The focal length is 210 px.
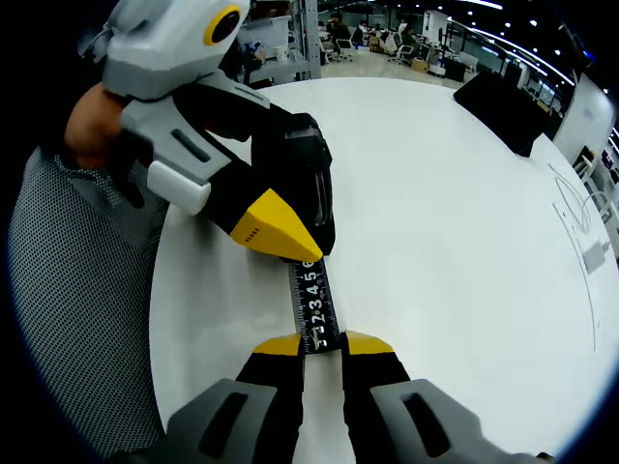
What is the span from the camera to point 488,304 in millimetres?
119

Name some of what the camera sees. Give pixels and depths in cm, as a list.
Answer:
- black tape measure case (306, 178): 10.2 cm

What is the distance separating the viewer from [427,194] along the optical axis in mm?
178

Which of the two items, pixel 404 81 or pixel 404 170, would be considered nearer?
pixel 404 170

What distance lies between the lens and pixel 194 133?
7.8cm

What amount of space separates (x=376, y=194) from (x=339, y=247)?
0.07 meters

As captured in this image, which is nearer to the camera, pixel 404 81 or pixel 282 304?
pixel 282 304

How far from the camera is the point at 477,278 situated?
0.432 feet

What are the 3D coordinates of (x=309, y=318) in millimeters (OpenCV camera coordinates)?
(-5, 49, 118)

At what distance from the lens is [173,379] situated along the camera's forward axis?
0.10 m

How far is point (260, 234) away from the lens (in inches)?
3.76

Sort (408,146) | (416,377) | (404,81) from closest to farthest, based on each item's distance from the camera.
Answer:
(416,377) < (408,146) < (404,81)

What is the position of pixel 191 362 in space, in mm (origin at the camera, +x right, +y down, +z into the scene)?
(-97, 95, 114)

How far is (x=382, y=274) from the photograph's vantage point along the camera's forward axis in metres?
0.14

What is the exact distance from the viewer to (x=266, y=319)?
131 millimetres

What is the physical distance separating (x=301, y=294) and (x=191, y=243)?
11.9cm

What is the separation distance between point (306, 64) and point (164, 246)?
900mm

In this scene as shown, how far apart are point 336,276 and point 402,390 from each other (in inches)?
3.86
